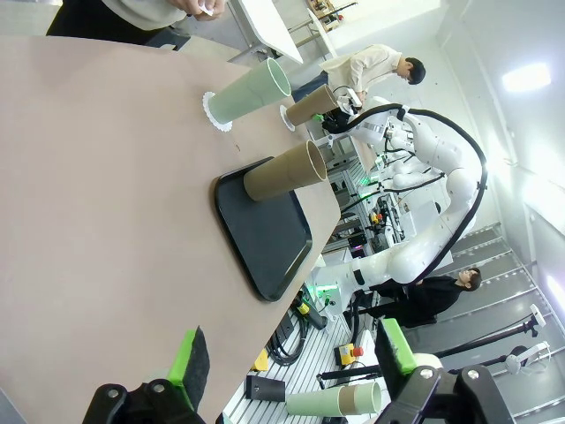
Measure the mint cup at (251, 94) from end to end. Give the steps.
Actual size ≈ 17.3 cm
Opposite edges: (215, 118), (284, 73)
Size in pixels = sqrt((284 - 215)^2 + (118 - 73)^2) = 82 px
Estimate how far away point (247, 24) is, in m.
1.206
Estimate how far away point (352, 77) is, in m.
2.306
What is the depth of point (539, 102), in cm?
224.5
